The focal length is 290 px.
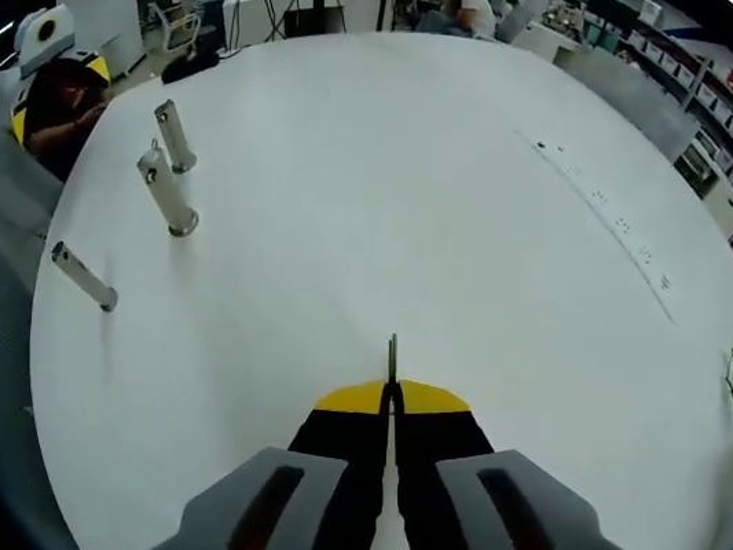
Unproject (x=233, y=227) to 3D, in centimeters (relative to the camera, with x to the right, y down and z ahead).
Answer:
(-9.4, -3.2, 18.7)

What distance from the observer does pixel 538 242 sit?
0.661 feet

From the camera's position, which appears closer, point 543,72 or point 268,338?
point 268,338

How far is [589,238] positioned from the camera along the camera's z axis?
0.690ft

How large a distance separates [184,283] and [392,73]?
377 mm

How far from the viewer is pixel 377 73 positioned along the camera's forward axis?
0.339 m

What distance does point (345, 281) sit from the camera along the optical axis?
0.570 feet

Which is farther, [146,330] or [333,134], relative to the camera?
[333,134]

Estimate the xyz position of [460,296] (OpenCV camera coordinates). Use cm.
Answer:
(5.8, 1.4, 17.4)

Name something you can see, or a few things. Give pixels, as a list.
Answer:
- thin cotter pin (392, 356)

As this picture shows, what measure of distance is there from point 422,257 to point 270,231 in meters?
0.103

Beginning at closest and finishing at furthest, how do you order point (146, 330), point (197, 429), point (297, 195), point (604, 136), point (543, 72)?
point (197, 429), point (146, 330), point (297, 195), point (604, 136), point (543, 72)

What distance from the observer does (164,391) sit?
12.8 cm

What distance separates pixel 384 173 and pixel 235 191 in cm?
11.9

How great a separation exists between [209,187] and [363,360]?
17.9 centimetres

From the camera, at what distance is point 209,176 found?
0.695 feet

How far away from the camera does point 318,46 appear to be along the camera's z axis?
40.2 centimetres

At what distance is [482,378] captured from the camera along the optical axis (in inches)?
5.82
